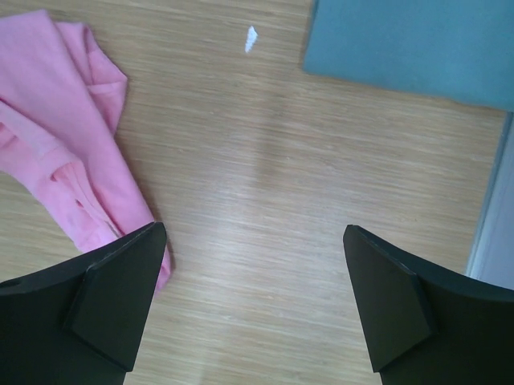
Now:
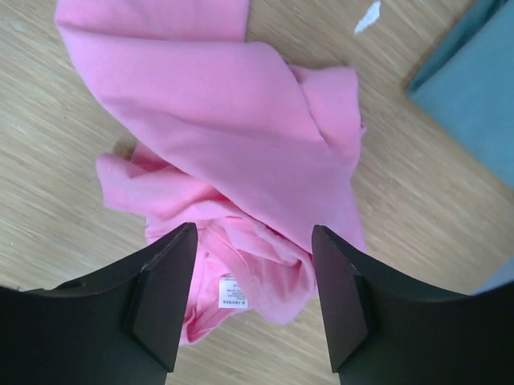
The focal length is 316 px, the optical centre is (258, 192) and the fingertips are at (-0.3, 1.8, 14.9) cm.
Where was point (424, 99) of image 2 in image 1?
[312, 66]
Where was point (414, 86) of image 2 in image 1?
[305, 62]
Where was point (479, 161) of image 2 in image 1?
[394, 89]
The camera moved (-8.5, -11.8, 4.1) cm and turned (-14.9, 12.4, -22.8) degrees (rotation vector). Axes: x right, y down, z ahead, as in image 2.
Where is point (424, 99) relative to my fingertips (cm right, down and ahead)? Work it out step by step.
Same point in image 1: (312, 66)
Lens distortion: small
Corrected for the turn = (312, 66) rotated by (14.9, -12.4, 22.8) degrees = (314, -12)
Parallax in y = -12 − 99 = -111 px
Pixels from centre = -12 − 192 = -204 px
Depth = (focal length × move down − pixels from centre × move ahead) ÷ parallax = (316 × (-11.8) − (-204) × 4.1) ÷ (-111) = (-3728.8 − (-836.4)) ÷ (-111) = -2892.4 ÷ (-111) = 26.1 cm
Right of the camera ≈ 14.0 cm
Down from the camera ≈ -7.7 cm
Offset = (right, down, depth) − fingertips = (14.0, -7.7, 26.1) − (-0.3, 1.8, 14.9) = (14.3, -9.5, 11.2) cm
Between the fingers? no
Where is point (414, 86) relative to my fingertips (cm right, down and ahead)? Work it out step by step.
Same point in image 1: (305, 62)
Lens distortion: small
Corrected for the turn = (305, 62) rotated by (14.9, -12.4, 22.8) degrees = (309, -21)
Parallax in y = -21 − 86 = -107 px
Pixels from centre = -21 − 192 = -213 px
Depth = (focal length × move down − pixels from centre × move ahead) ÷ parallax = (316 × (-11.8) − (-213) × 4.1) ÷ (-107) = (-3728.8 − (-873.3)) ÷ (-107) = -2855.5 ÷ (-107) = 26.7 cm
Right of the camera ≈ 13.3 cm
Down from the camera ≈ -9.1 cm
Offset = (right, down, depth) − fingertips = (13.3, -9.1, 26.7) − (-0.3, 1.8, 14.9) = (13.6, -10.9, 11.8) cm
Between the fingers? no
